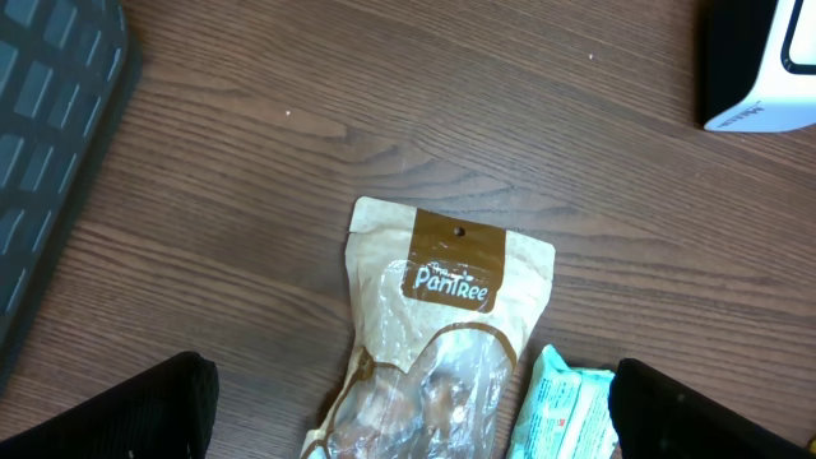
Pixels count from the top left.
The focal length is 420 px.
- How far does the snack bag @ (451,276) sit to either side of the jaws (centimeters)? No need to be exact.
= 3 to the right
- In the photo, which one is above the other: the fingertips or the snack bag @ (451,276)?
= the snack bag @ (451,276)
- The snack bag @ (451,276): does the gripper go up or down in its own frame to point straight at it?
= down
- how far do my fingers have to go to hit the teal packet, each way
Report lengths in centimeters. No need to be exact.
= 11 to the right, 18 down and 13 forward
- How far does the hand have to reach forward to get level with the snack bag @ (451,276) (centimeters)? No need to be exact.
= 17
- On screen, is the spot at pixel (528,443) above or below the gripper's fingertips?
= below
